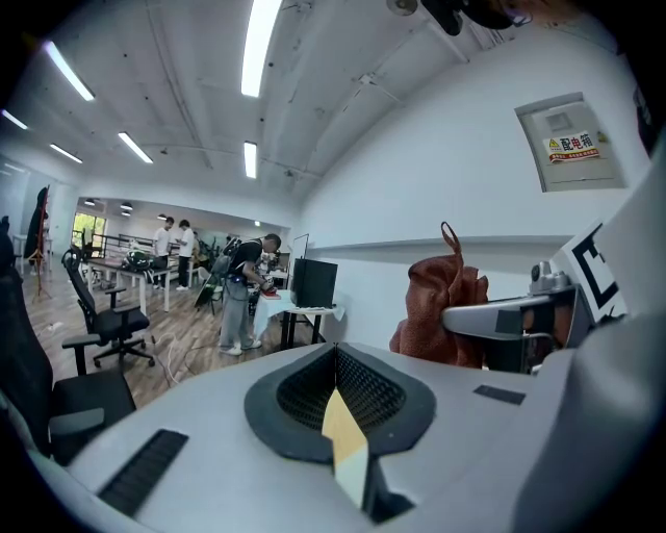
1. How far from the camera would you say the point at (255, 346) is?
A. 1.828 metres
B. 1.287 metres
A
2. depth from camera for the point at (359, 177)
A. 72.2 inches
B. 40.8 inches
A
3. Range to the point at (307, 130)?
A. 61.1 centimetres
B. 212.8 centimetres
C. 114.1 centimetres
B
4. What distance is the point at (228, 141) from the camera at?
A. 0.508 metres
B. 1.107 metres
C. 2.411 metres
C
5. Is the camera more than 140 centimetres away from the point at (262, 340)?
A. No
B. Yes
B
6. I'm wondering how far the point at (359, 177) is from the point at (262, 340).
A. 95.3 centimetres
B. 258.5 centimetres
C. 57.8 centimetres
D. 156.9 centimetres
B
